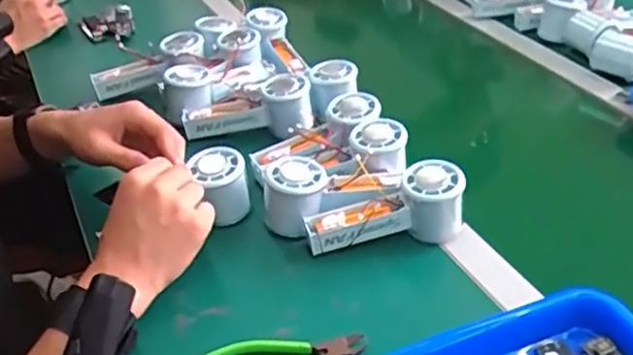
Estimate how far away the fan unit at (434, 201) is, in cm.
61.8
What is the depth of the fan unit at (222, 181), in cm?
64.1
